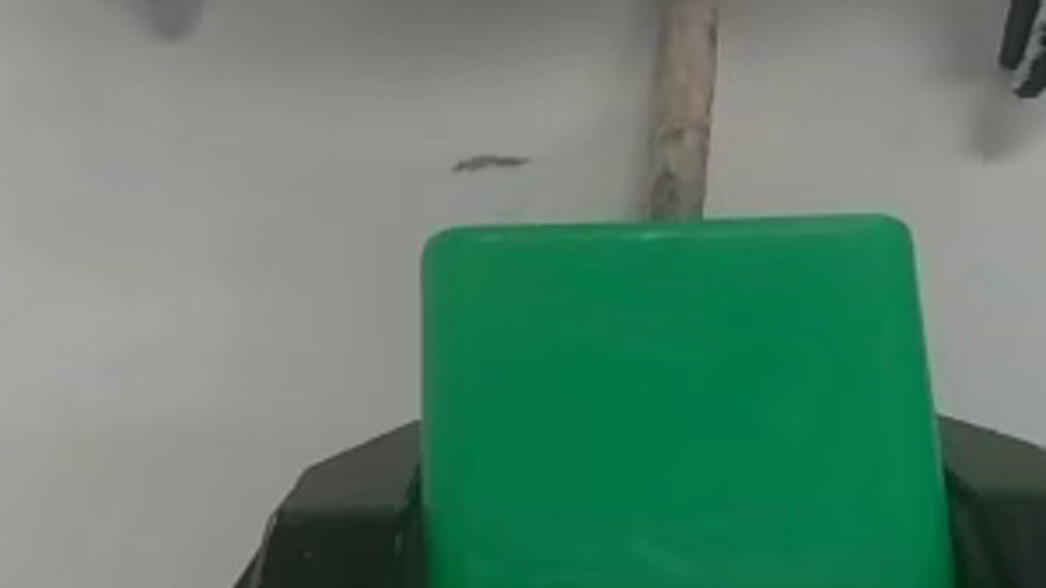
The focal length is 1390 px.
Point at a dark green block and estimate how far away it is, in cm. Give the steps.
Location: (680, 463)
Edges: (425, 491), (938, 467)
Size in pixels = √((938 − 425)² + (491 − 467)²) = 514 px
Real size ≈ 2.8 cm
Depth = focal length × real size / size in pixels = 1390 × 2.8 / 514 = 7.6 cm
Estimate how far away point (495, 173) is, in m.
0.113
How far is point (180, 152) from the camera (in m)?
0.117
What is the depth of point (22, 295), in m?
0.111
